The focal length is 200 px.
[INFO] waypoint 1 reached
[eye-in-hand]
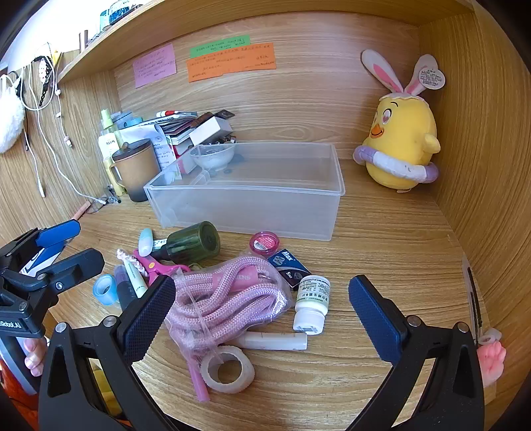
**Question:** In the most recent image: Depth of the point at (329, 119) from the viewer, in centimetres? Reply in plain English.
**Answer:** Maybe 38.6 cm.

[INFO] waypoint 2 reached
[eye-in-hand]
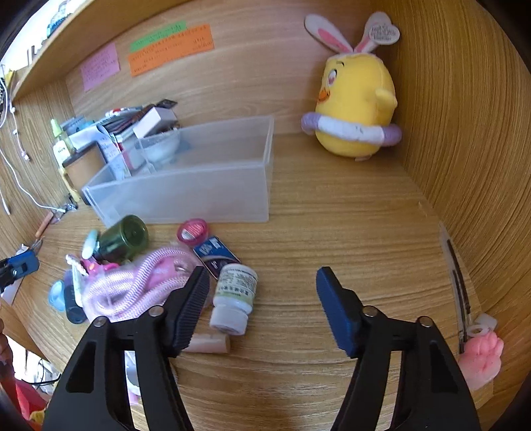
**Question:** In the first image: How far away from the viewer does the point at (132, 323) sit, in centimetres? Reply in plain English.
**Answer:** About 6.3 cm.

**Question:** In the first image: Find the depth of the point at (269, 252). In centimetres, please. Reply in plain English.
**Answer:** About 23.1 cm.

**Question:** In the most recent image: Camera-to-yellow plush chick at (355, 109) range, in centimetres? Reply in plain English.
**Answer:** 22.0 cm, roughly.

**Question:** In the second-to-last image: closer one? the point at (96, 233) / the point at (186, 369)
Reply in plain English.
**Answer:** The point at (186, 369) is nearer.

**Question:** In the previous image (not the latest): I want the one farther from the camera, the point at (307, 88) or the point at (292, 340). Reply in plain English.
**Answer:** The point at (307, 88) sits farther back.

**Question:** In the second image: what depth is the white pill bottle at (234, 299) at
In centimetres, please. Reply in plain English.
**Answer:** 13.3 cm or so.

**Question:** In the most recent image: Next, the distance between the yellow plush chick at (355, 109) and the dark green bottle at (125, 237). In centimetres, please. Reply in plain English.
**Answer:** About 30.9 cm.

